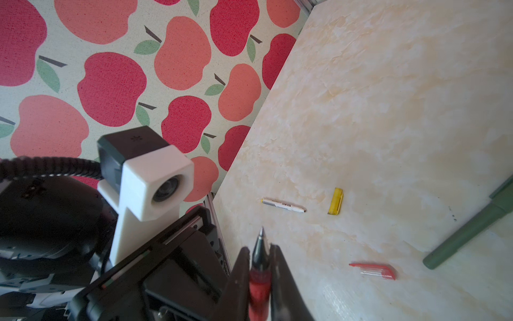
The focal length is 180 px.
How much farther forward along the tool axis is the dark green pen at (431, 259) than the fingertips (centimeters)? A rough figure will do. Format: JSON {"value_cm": 6}
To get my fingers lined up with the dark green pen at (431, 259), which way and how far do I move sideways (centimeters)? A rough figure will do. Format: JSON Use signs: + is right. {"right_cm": 18}
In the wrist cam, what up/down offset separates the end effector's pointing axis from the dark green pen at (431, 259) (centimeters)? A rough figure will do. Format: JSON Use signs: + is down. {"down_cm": 8}
